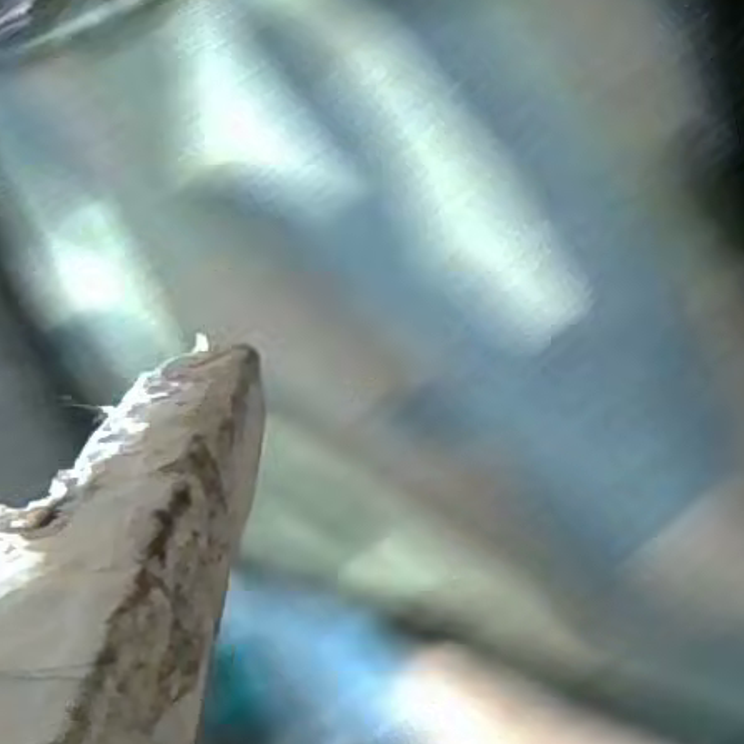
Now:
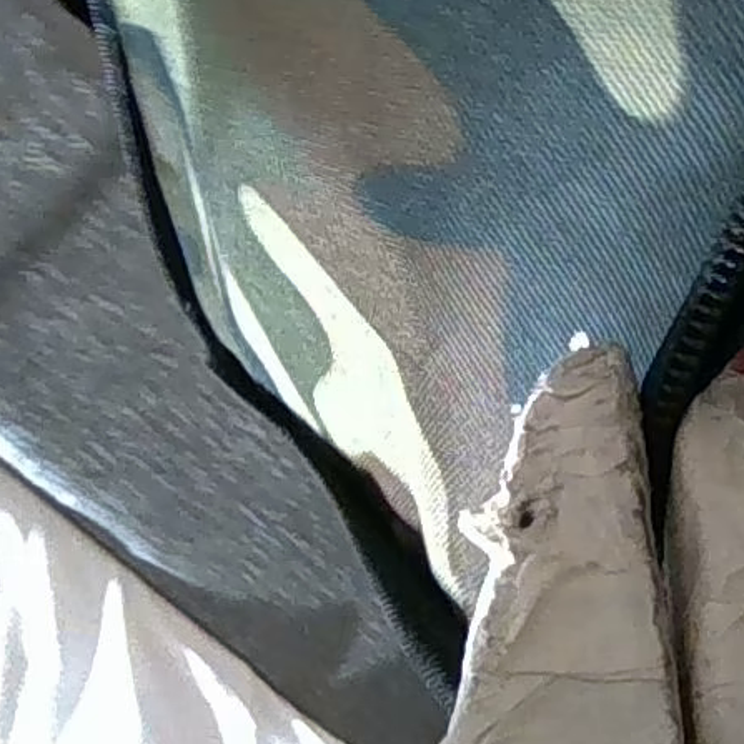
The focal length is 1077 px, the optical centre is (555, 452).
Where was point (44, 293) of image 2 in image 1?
out of view
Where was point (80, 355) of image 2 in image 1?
out of view
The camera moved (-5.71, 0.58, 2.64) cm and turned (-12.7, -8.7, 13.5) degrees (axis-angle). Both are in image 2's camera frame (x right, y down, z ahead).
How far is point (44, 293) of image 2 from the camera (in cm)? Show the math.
Same point in image 1: out of view, so can't triangulate
Estimated depth ≈ 63.4 cm
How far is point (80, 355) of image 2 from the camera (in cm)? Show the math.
Same point in image 1: out of view, so can't triangulate
Estimated depth ≈ 65.2 cm
